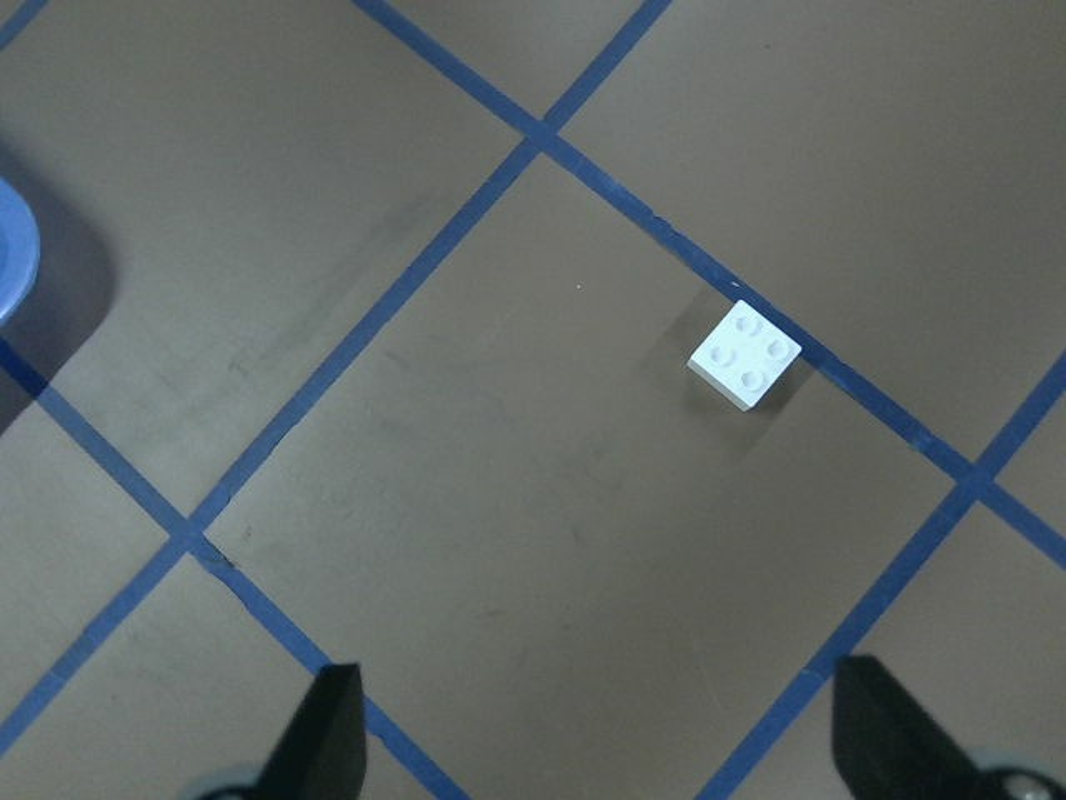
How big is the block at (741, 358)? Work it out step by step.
Actual size ≈ 3.4 cm
Endpoints: (717, 387), (771, 323)
Size in pixels = √((771 − 717)² + (387 − 323)²) = 84 px
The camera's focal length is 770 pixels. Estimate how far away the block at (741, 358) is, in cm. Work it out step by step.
Distance from the camera = focal length × actual size / size in pixels = 770 × 3.4 / 84 = 31.2 cm
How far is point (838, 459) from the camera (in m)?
0.32
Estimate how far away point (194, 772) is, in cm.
33.1
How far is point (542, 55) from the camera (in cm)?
35.6
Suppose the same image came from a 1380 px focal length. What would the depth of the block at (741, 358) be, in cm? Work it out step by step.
Distance from the camera = focal length × actual size / size in pixels = 1380 × 3.4 / 84 = 55.9 cm
